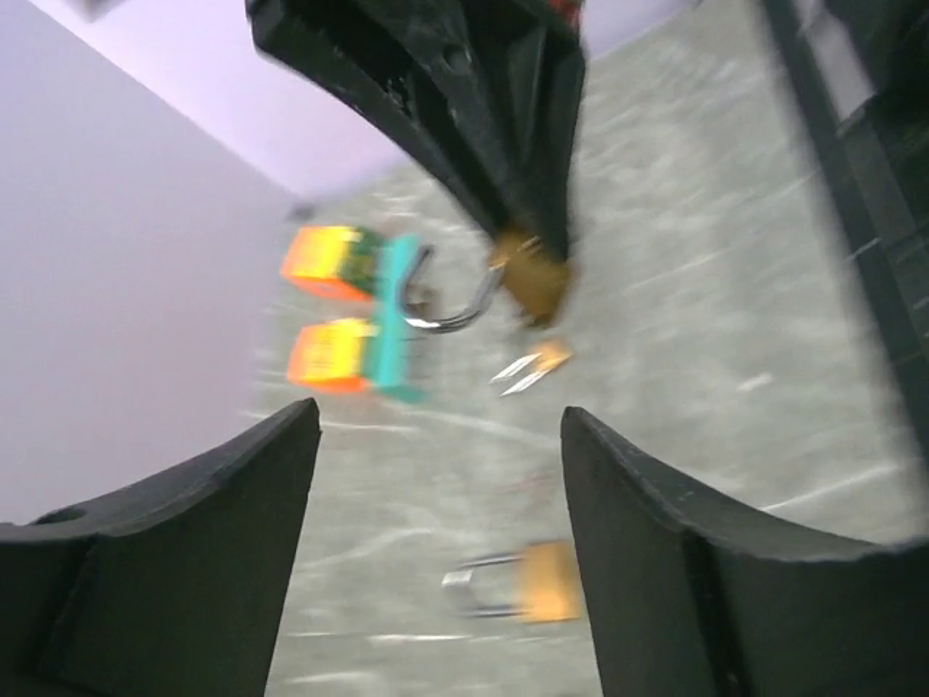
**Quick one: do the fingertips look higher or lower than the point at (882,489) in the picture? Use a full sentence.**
In the picture, the fingertips appear higher than the point at (882,489).

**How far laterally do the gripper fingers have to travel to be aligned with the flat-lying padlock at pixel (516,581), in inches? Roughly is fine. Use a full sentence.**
Taken left-right from the claw, the flat-lying padlock at pixel (516,581) is located 2 in right.

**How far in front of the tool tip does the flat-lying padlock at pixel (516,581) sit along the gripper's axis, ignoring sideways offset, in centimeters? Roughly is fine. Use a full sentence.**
The flat-lying padlock at pixel (516,581) lies ahead of the gripper tips, along the gripper axis, by 7 cm.

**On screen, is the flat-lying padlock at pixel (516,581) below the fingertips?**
Yes.

